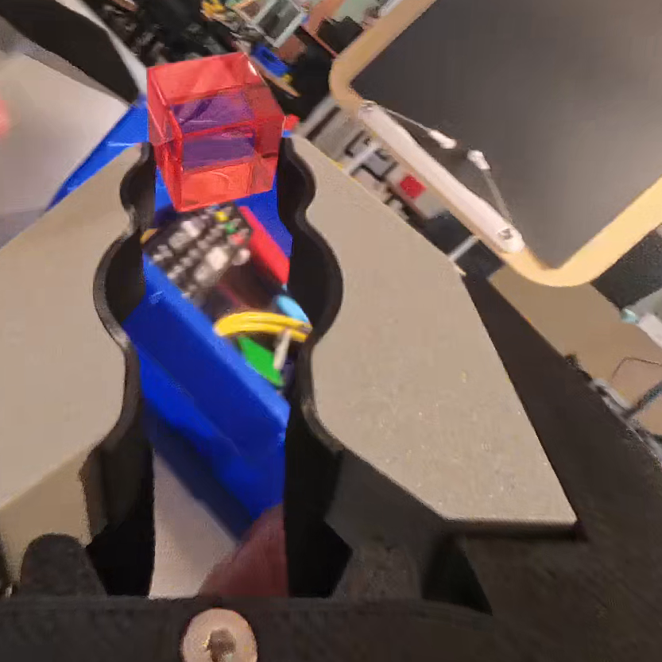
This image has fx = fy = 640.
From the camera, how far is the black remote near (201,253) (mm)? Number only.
359

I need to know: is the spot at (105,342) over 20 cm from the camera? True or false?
false

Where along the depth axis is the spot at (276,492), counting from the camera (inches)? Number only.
10.9

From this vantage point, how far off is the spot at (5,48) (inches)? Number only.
6.4

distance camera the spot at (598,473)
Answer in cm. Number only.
7.9

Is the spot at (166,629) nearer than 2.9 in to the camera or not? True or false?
true

